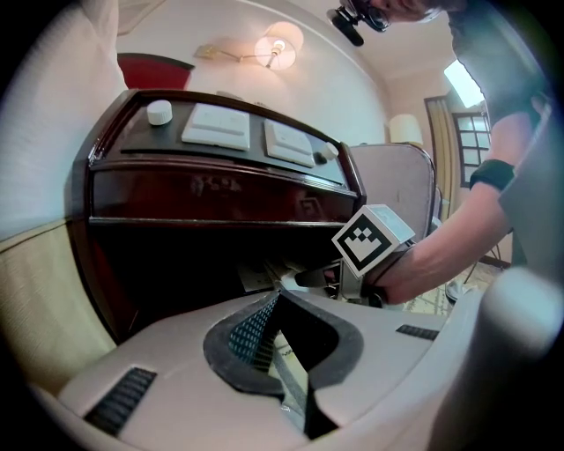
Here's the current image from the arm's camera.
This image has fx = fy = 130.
<question>Q: distance between the spot at pixel 359,181 and the spot at pixel 238,174?
[A] 845 mm
[B] 481 mm
[C] 156 mm
[D] 274 mm</question>
<answer>D</answer>
<question>What depth would a depth sensor at the camera report for the spot at pixel 193,173?
[A] 130 mm
[B] 84 mm
[C] 55 mm
[D] 201 mm</question>
<answer>A</answer>
<question>Not the pixel distance, the real one: how far is the spot at pixel 372,226 from the spot at pixel 258,207?
[A] 86 mm
[B] 143 mm</question>
<answer>B</answer>
<question>Straight-line distance, the spot at pixel 243,104 to the spot at pixel 193,173?
[A] 168 mm
[B] 646 mm
[C] 329 mm
[D] 1269 mm</question>
<answer>A</answer>
<question>Give the depth of the spot at pixel 166,138 relative to the camera.
[A] 185 mm
[B] 118 mm
[C] 48 mm
[D] 76 mm</question>
<answer>B</answer>
<question>Which of the two, the spot at pixel 359,181 or the spot at pixel 243,104, is further from the camera?
[A] the spot at pixel 243,104
[B] the spot at pixel 359,181</question>
<answer>B</answer>
<question>Where along the depth axis is the spot at pixel 372,226, counting from the camera?
[A] 80 mm
[B] 139 mm</question>
<answer>B</answer>
